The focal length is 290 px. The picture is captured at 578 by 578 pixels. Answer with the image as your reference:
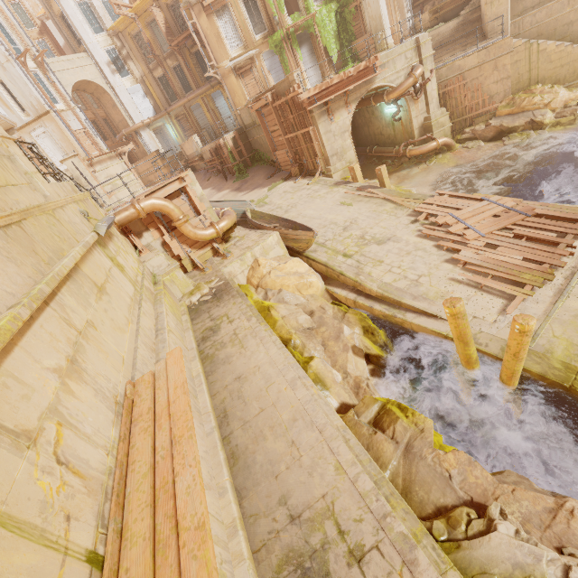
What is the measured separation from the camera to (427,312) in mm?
8336

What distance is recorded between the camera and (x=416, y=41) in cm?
1598

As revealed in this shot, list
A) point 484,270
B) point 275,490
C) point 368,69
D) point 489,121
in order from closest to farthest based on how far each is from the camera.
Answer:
1. point 275,490
2. point 484,270
3. point 368,69
4. point 489,121

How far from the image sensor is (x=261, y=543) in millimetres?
3346

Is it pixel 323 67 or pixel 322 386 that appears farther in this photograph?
pixel 323 67

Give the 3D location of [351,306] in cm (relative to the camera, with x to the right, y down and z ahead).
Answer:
(228, 64, 1050)

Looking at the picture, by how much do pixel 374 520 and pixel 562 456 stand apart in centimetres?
529

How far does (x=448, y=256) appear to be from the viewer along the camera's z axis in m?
9.70

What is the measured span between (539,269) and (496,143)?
13028 millimetres

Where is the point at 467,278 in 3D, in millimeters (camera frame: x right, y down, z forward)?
(5396, -314, 8742)

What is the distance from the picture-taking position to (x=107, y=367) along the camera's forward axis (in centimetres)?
366

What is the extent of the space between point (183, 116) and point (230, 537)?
128ft

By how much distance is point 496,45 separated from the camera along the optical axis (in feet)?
51.4

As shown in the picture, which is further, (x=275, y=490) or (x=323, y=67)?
(x=323, y=67)

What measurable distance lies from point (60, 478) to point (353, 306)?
9.20 m

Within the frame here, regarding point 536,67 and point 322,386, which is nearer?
point 322,386

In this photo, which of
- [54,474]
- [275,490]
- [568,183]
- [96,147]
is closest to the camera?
[54,474]

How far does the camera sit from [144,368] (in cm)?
445

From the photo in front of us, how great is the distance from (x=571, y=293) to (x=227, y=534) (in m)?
9.18

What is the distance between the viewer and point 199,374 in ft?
19.8

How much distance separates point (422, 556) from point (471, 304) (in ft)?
22.4

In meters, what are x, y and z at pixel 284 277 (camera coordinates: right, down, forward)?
(-0.15, -0.42, 10.67)

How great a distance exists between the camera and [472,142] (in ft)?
58.1
